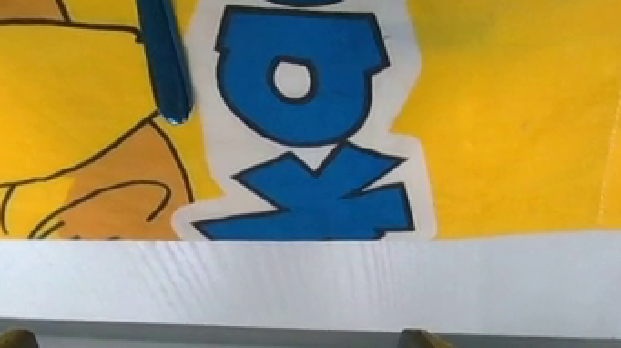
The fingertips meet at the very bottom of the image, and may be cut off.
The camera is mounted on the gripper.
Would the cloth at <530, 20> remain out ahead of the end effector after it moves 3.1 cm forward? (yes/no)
Yes.
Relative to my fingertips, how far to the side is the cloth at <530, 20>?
7.2 cm to the right.
